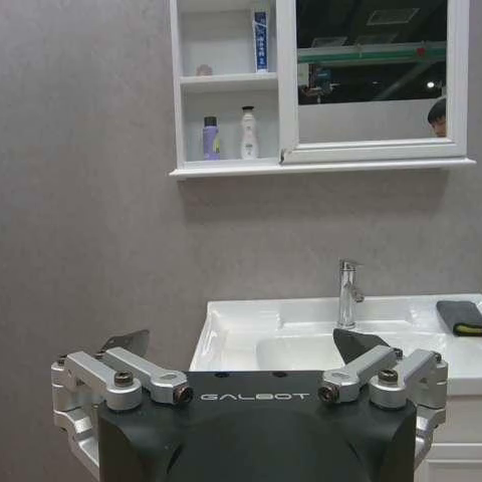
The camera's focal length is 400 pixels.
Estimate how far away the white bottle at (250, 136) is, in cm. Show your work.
Actual size ≈ 13.4 cm
Endpoints: (250, 106), (250, 159)
Apparent size = 159 − 106 = 53 px
Depth = focal length × actual size / apparent size = 400 × 13.4 / 53 = 101.1 cm
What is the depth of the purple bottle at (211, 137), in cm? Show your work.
Actual size ≈ 11.0 cm
Endpoints: (211, 116), (211, 159)
Apparent size = 159 − 116 = 43 px
Depth = focal length × actual size / apparent size = 400 × 11.0 / 43 = 102.3 cm
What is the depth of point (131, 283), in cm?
115.2
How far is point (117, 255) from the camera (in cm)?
114.5
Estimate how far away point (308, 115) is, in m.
1.028
